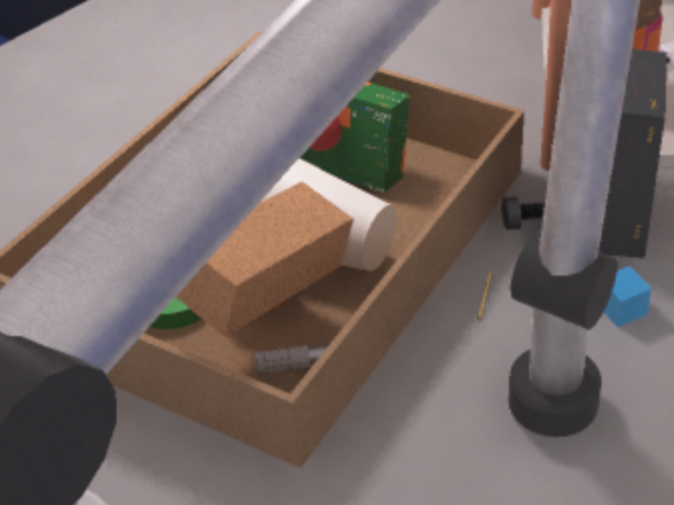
From this vantage point, how far off is the block located at (628, 298)? I'd estimate 98.9 centimeters.
What's the spatial distance between the block located at (628, 298) and the point at (558, 176)? ~23.7 centimeters
Is the box located at (268, 258) in excess of 200 centimeters from the lens? (yes/no) no
If I drew a straight line from the box located at (268, 258) to the point at (369, 23), how long would it be? I'd say 47.7 centimeters.
Of the battery located at (288, 359) and the point at (369, 23), which has the smaller depth? The point at (369, 23), by the look of it.
depth of the point at (441, 75) Estimated at 129.8 centimeters.
